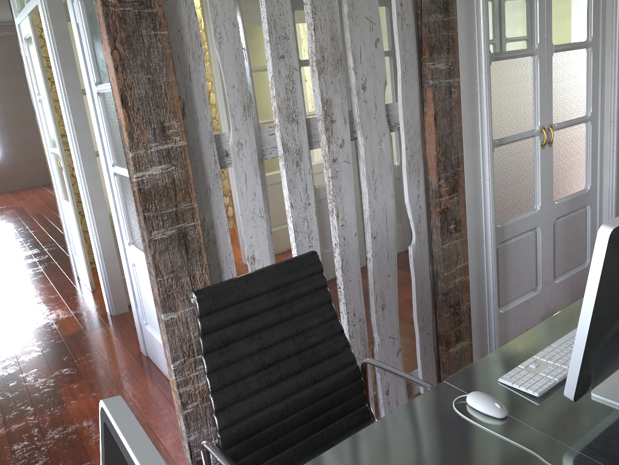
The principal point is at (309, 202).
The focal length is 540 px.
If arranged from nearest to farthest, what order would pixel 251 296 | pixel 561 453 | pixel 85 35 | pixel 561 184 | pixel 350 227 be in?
pixel 561 453, pixel 251 296, pixel 350 227, pixel 85 35, pixel 561 184

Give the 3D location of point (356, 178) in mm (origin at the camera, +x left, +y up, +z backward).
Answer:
(-364, 181, -4105)

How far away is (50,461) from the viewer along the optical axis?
2415 millimetres

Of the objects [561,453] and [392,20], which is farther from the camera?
[392,20]

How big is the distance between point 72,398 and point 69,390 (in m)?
0.09

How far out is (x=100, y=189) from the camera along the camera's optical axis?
3.73 m

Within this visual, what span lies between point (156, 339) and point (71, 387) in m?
0.56

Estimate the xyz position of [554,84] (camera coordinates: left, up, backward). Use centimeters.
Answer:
(-130, 63, -284)

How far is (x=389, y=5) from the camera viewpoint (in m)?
4.06

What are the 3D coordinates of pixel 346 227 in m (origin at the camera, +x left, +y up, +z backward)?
(-0.15, -0.10, -2.14)

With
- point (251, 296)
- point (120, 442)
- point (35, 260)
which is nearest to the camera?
point (120, 442)

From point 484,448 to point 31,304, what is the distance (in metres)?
4.12

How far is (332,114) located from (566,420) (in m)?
1.26

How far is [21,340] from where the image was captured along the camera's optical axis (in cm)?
368

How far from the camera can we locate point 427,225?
242cm

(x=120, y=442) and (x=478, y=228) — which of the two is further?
(x=478, y=228)

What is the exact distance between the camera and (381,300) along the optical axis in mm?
2305

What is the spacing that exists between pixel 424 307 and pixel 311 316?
0.99 meters

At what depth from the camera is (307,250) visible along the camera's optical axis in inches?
80.5

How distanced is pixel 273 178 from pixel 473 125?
98.2 inches

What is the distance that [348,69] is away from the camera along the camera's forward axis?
80.9 inches

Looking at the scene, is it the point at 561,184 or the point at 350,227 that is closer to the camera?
the point at 350,227

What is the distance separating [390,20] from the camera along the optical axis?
409cm
